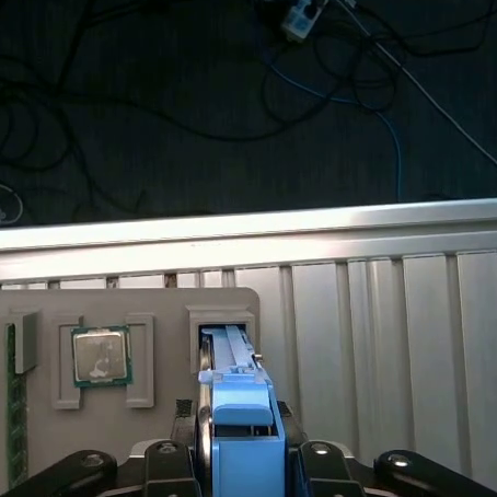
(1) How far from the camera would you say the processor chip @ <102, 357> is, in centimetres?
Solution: 27.6 centimetres
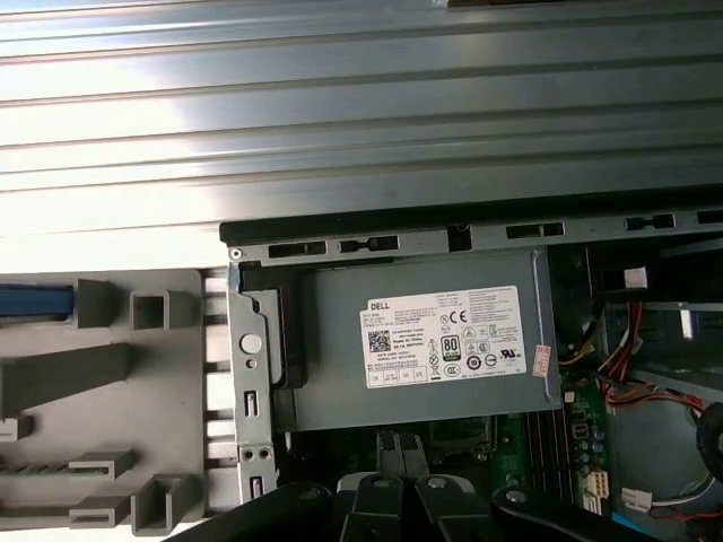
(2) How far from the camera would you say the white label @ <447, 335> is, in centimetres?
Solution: 21.6 centimetres
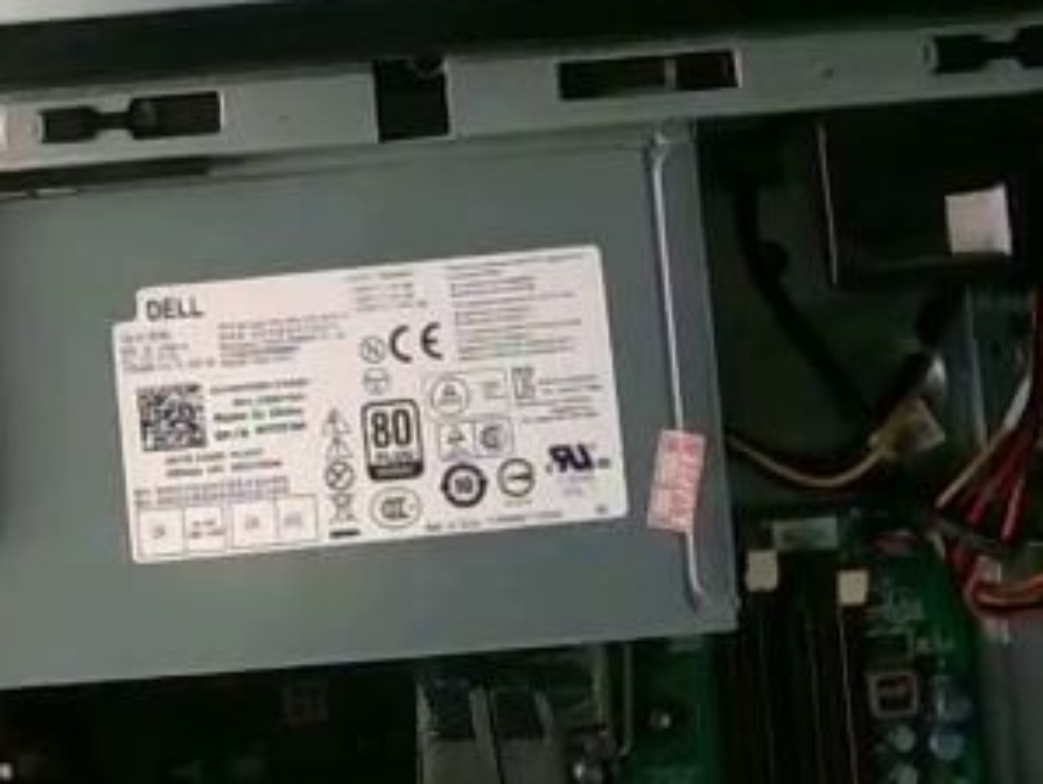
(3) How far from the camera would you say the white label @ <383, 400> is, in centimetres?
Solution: 21.6 centimetres
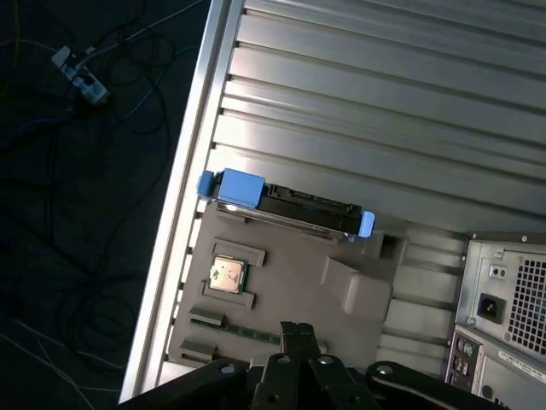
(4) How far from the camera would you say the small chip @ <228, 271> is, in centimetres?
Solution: 35.2 centimetres
